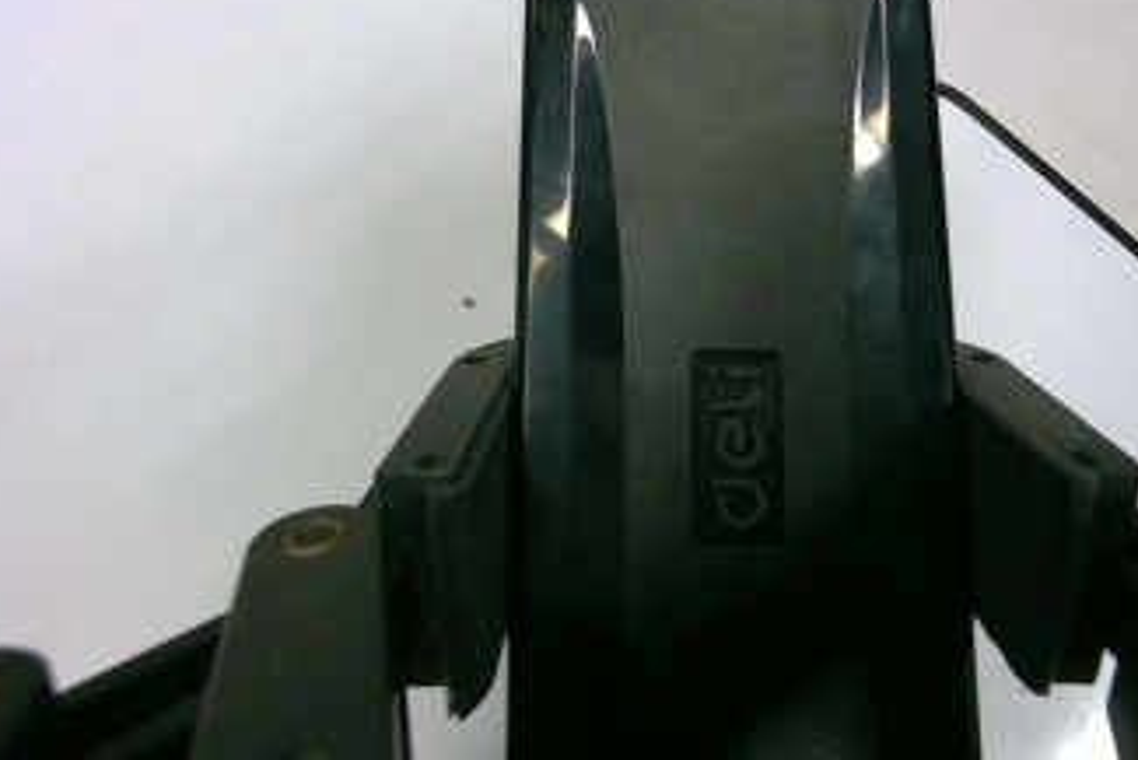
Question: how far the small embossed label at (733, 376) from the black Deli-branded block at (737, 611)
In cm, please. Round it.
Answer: 2 cm

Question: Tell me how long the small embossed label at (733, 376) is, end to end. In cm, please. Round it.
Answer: 2 cm

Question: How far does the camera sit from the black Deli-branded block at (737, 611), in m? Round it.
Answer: 0.07 m

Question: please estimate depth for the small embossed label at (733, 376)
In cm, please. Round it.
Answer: 8 cm

